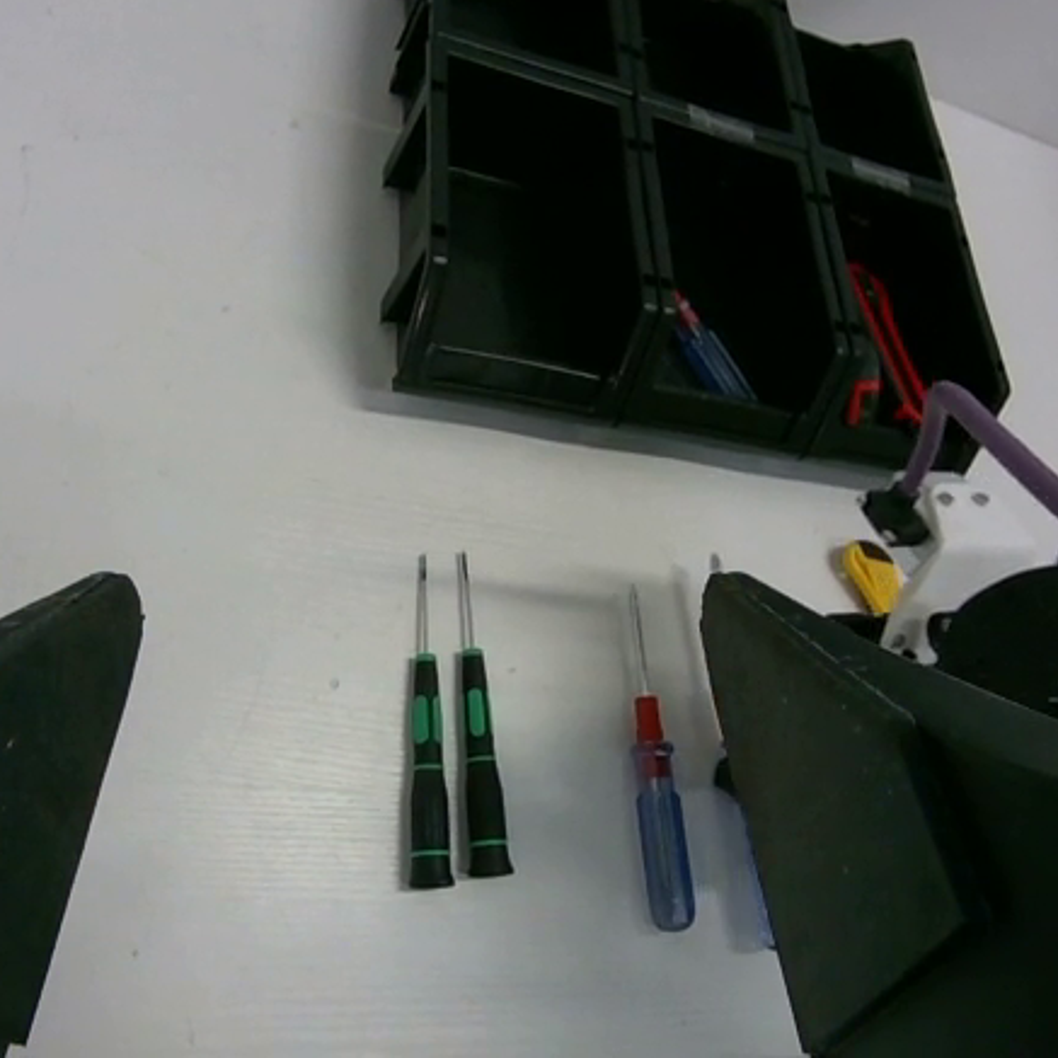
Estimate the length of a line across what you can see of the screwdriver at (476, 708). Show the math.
Physical size ≈ 14.5 cm
Endpoints: (463, 552), (491, 876)
Size in the image = √((491 − 463)² + (876 − 552)²) = 325 px
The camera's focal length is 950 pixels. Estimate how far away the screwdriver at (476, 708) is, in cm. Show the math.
Depth = focal length × physical size / size in the image = 950 × 14.5 / 325 = 42.4 cm
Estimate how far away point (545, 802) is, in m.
0.422
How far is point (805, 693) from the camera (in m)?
0.109
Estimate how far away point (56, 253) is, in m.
0.434
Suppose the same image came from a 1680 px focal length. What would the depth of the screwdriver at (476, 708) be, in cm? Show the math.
Depth = focal length × physical size / size in the image = 1680 × 14.5 / 325 = 75.0 cm
